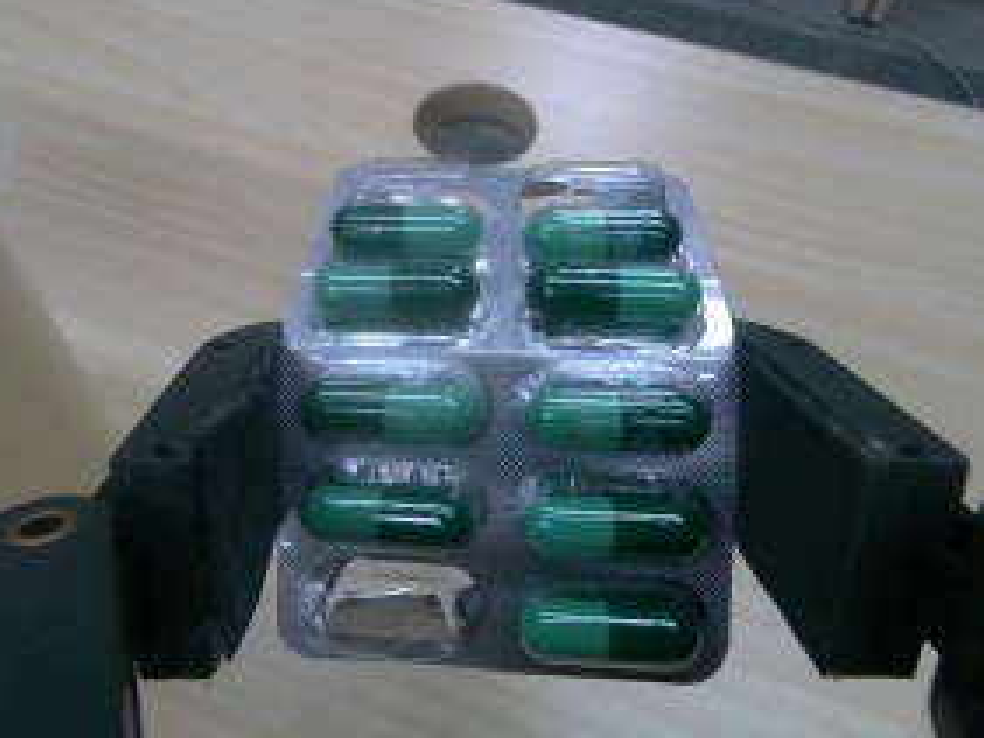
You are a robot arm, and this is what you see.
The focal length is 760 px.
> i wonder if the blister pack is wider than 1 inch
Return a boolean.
true
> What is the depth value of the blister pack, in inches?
3.5 inches
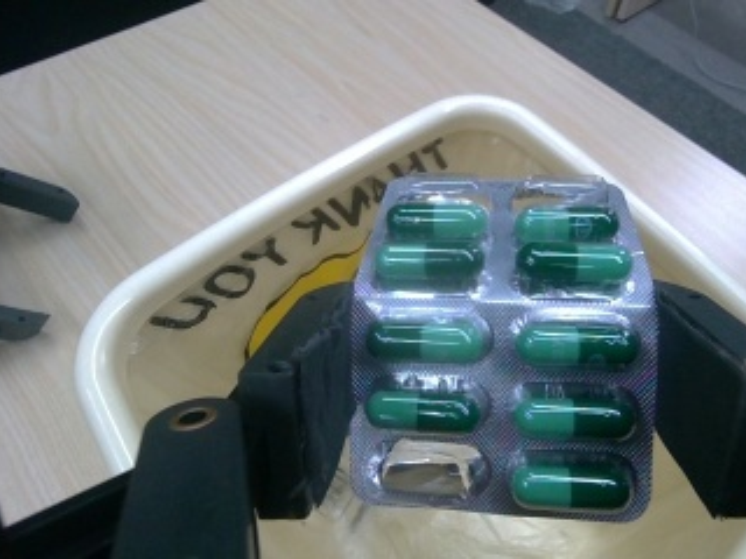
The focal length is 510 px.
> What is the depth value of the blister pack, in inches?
3.5 inches
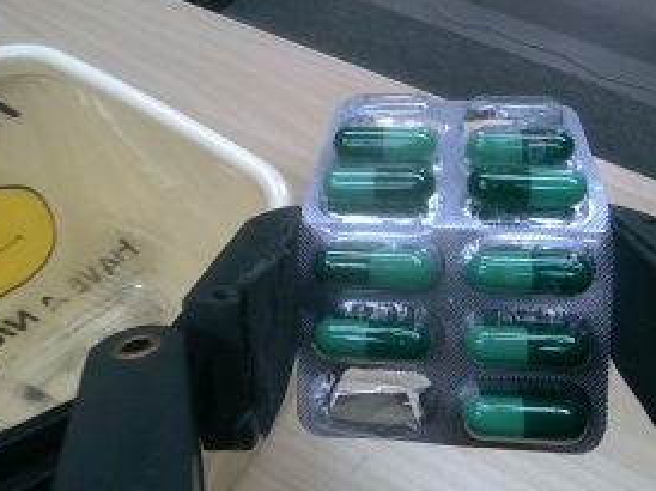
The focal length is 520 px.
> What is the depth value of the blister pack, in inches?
3.5 inches
